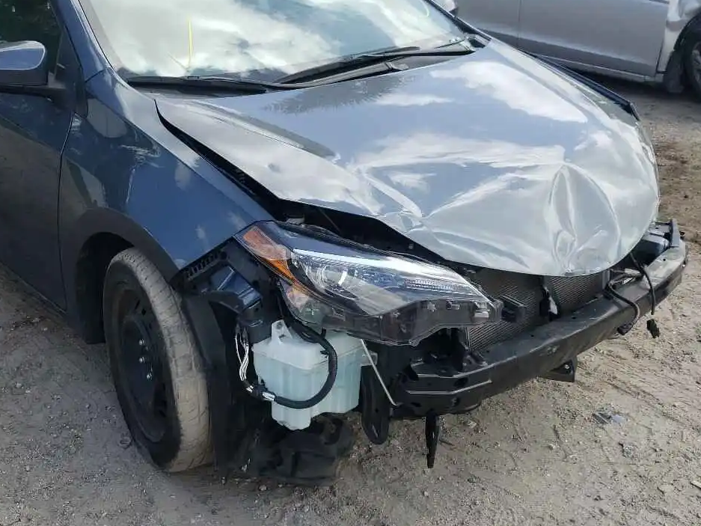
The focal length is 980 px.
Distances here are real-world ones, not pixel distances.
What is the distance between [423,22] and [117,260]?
5.97 ft

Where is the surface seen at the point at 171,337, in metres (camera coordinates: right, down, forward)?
(-0.54, 0.22, 2.93)

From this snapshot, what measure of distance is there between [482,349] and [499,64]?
4.72ft

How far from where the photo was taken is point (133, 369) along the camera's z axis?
3.23m

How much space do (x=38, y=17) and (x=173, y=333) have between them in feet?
4.61

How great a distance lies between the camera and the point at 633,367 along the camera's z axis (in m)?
4.01

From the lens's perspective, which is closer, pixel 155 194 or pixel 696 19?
pixel 155 194

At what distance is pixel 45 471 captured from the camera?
3.28 m

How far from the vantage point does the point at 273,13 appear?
12.3ft

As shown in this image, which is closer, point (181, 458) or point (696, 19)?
point (181, 458)

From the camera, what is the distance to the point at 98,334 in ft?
11.4

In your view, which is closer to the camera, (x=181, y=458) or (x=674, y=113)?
(x=181, y=458)

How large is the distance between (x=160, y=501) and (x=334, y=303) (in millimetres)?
1046

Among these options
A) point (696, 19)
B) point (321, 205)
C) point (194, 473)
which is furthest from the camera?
point (696, 19)

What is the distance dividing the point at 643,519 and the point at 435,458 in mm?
656

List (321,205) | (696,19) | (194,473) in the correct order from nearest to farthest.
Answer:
(321,205)
(194,473)
(696,19)

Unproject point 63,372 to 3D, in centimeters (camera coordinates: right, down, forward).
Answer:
(-115, 44, 387)

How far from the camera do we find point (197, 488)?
3.22 meters

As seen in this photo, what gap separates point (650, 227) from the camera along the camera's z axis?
3.53m

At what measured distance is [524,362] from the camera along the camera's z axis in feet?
9.46

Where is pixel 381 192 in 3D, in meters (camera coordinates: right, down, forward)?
(0.09, -0.20, 2.86)

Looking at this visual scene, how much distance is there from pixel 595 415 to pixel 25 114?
236 cm

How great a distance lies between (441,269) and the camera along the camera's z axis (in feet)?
8.90
